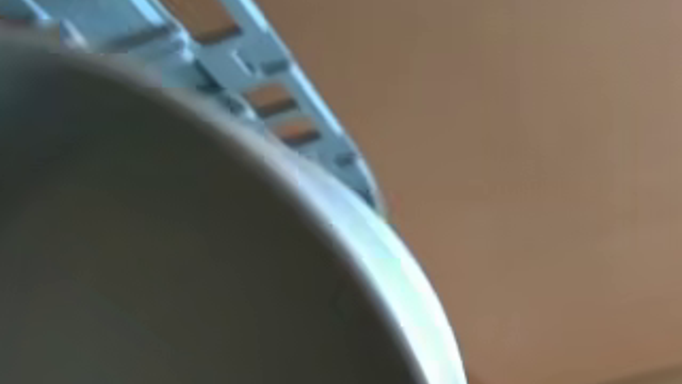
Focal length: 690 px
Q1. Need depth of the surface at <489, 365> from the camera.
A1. 1124 millimeters.

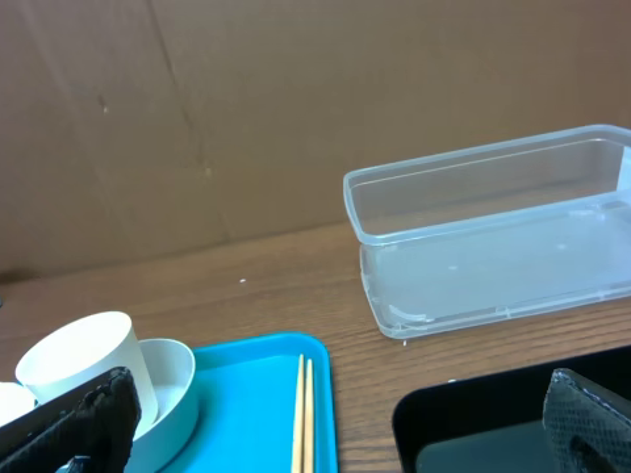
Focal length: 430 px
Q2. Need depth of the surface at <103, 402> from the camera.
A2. 85 millimeters.

